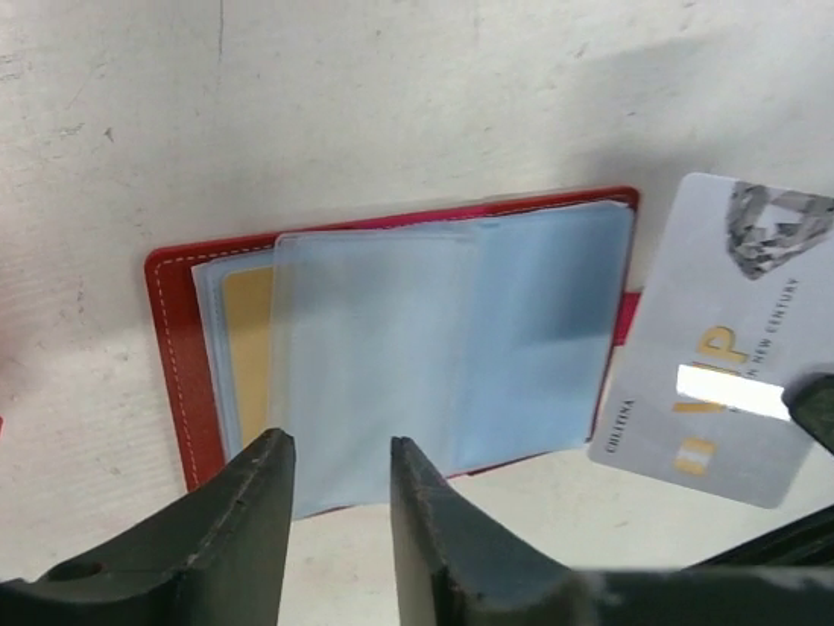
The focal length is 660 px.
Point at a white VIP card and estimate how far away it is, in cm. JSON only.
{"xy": [783, 265], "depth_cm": 15.6}
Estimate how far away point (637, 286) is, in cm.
24.2
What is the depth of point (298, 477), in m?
0.216
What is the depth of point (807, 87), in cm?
22.5
